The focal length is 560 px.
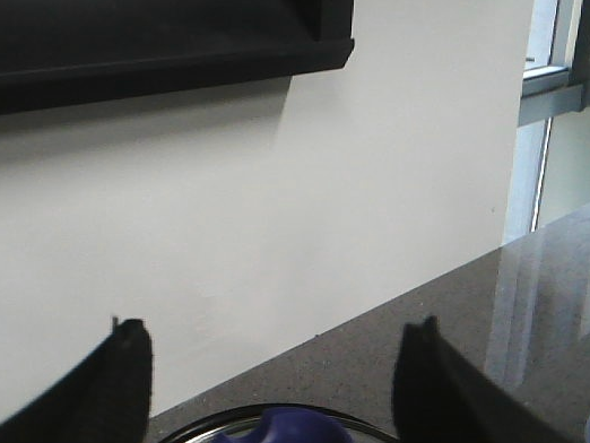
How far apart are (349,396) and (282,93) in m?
0.290

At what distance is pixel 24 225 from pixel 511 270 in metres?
0.604

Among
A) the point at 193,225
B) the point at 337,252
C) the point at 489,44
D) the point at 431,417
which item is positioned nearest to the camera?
the point at 431,417

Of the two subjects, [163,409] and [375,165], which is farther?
[375,165]

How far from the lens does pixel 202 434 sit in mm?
304

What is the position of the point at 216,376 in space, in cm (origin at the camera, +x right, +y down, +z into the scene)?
(-7.7, 15.2, 54.9)

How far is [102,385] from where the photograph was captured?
3.78 inches

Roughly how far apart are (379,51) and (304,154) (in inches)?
5.11

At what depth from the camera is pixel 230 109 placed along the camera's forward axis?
1.529 feet

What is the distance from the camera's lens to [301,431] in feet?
0.816

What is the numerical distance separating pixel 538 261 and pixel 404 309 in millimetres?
235

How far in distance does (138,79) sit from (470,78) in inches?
17.59

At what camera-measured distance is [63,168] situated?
394 mm

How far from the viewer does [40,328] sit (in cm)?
42.0

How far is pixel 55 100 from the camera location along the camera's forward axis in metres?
0.316

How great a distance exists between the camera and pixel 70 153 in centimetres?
39.5

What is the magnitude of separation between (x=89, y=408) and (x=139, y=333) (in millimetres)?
25

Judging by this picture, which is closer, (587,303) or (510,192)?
(587,303)

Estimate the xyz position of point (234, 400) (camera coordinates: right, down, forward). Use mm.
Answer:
(-57, 168, 530)

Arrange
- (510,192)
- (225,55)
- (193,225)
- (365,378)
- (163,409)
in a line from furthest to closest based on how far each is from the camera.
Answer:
(510,192) > (365,378) > (163,409) > (193,225) > (225,55)

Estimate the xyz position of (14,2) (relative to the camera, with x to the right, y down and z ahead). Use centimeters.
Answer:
(-15.5, -12.1, 30.2)

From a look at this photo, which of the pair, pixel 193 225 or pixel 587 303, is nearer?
pixel 193 225

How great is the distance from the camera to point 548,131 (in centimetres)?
161.9
